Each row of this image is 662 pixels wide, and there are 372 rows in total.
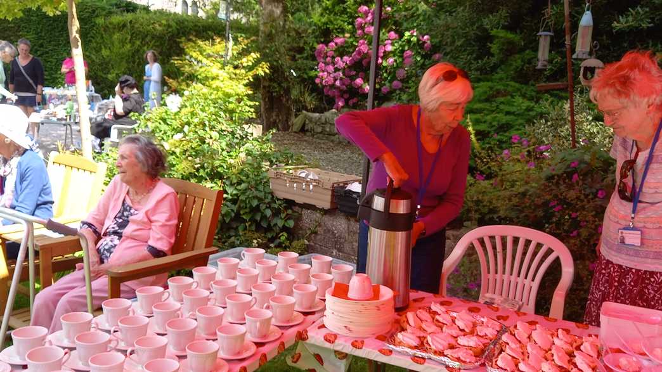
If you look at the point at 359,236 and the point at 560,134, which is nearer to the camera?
the point at 359,236

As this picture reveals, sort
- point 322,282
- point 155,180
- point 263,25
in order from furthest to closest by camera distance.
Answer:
point 263,25
point 155,180
point 322,282

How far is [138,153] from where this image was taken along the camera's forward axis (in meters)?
3.05

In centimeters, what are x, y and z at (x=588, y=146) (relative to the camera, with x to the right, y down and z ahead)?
(165, -26, 398)

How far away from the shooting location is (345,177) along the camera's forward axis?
5293mm

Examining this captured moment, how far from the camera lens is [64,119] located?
8820mm

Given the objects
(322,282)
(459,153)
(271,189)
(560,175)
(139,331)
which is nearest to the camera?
(139,331)

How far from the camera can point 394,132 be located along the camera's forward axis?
8.16ft

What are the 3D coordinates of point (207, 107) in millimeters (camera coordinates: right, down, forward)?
(-1173, -748, 5906)

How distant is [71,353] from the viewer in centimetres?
156

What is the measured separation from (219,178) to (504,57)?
3686 mm

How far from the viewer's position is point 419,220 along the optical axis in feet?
8.01

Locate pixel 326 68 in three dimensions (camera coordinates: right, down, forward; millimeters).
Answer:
(-74, -1837, 9672)

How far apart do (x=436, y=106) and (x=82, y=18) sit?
14564mm

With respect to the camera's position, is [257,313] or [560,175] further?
[560,175]

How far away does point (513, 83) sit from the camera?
6.79 m

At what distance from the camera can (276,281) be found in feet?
6.64

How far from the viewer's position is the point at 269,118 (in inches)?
409

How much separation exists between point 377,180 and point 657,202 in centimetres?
101

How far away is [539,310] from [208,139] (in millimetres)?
3333

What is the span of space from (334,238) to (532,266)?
8.22 ft

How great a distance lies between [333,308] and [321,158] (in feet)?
21.3
